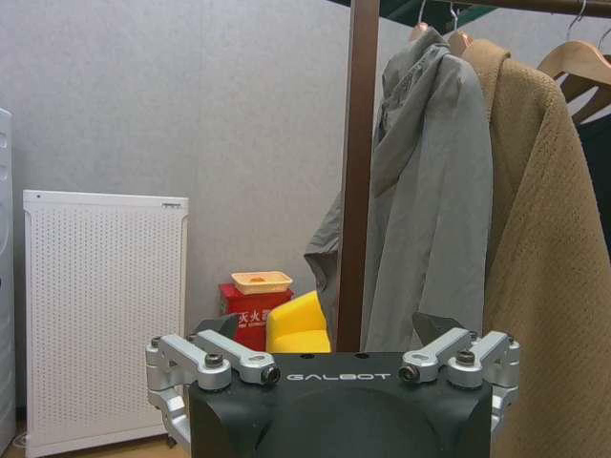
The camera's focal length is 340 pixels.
In three-dimensional space, how far apart are the surface at (37, 40) and the surface at (84, 379)? Answer: 1.45 metres
Give the depth of the surface at (48, 264) relative to the camera. Answer: 1.18 metres
Checking: how far is the surface at (84, 379) from my camera right now? Answer: 1.27 metres
Now determine: the surface at (546, 195) or the surface at (166, 47), which is farther from the camera? Answer: the surface at (166, 47)
